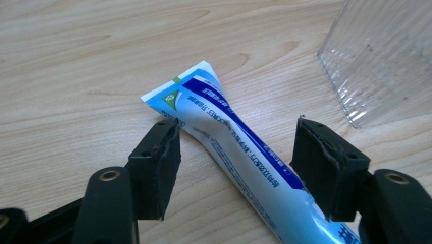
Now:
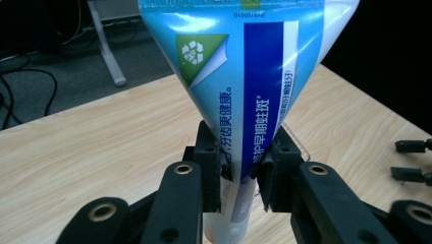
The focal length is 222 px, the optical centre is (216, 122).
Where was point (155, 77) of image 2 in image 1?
out of view
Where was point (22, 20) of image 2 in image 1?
out of view
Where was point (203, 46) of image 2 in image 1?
moved
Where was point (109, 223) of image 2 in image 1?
on the gripper
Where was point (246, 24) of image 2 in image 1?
moved
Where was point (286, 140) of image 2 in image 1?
on the gripper
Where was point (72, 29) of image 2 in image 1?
out of view
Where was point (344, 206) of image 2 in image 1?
on the gripper
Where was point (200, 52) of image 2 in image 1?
moved
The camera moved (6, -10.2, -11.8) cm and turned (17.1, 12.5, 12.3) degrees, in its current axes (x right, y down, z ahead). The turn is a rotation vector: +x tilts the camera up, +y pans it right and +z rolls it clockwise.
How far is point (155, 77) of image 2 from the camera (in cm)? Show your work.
Match in image 1: out of view, so can't triangulate
Depth ≈ 147.2 cm
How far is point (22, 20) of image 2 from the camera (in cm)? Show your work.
Match in image 1: out of view, so can't triangulate
Depth ≈ 122.3 cm
